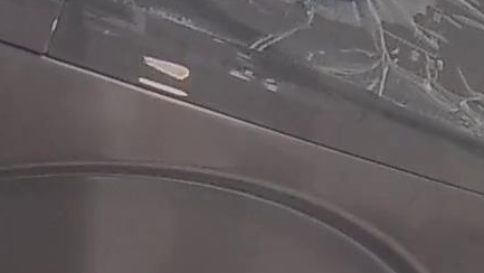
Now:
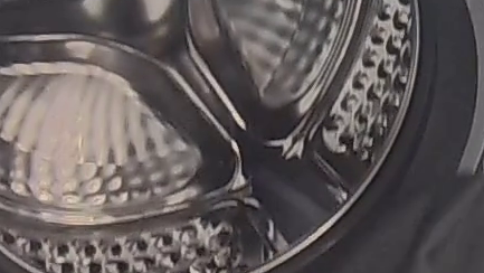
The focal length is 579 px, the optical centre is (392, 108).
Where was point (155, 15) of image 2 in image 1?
out of view
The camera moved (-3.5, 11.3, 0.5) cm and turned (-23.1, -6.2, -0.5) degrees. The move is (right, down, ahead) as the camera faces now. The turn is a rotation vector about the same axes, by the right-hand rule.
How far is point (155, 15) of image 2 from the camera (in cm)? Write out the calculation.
In image 1: out of view, so can't triangulate
Depth by eye ~ 49.3 cm
